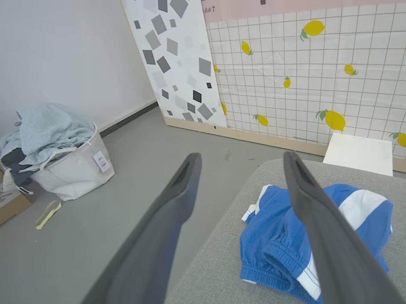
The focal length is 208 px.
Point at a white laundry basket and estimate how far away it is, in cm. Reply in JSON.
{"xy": [70, 169], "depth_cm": 99.7}
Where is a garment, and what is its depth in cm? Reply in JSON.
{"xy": [276, 250], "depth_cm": 24.1}
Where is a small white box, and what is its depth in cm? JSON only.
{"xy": [360, 154], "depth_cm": 77.4}
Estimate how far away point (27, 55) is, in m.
1.124
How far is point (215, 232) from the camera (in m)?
0.374
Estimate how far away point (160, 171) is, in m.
1.131
